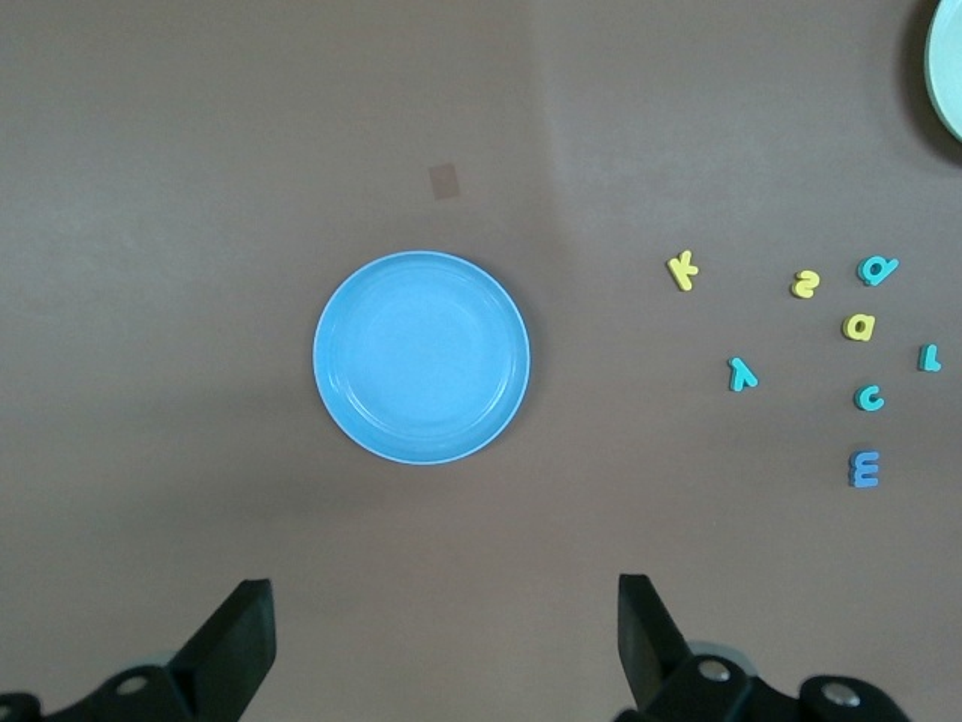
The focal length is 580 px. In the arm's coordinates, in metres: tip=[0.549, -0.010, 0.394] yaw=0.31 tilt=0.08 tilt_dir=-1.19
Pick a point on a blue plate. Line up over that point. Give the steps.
Blue plate: pixel (423, 354)
Spot straight below the gripper: (472, 363)
Offset right in the image ≈ -0.046 m
Offset up in the image ≈ 0.010 m
Image right, in the arm's axes = (cos(yaw), sin(yaw)) = (cos(0.31), sin(0.31)) = (0.952, 0.305)
Image up, in the arm's axes = (-sin(yaw), cos(yaw)) = (-0.305, 0.952)
Move = offset right × image right + offset up × image up = -0.046 × (0.952, 0.305) + 0.010 × (-0.305, 0.952) = (-0.047, -0.005) m
Goal = tip + move = (0.549, -0.010) + (-0.047, -0.005) = (0.502, -0.015) m
Length of the move = √((-0.047)² + (-0.005)²) = 0.047 m
Lined up before the move (within 0.02 m)? 0.047 ≥ 0.02, so no
